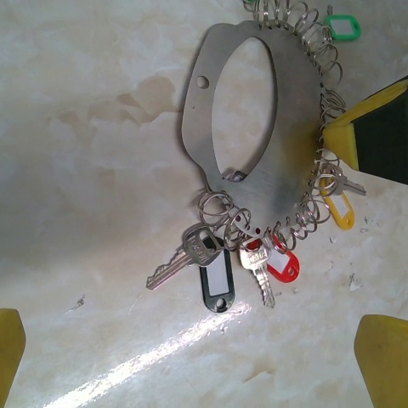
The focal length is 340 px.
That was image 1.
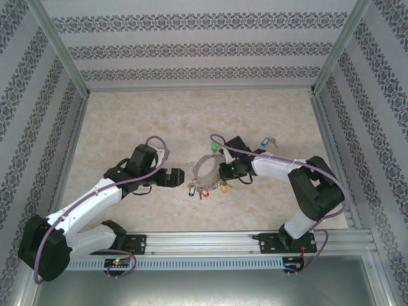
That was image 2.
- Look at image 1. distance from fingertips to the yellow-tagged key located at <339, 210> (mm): 219
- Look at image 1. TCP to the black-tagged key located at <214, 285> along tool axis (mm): 101
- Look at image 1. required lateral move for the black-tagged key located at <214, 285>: right
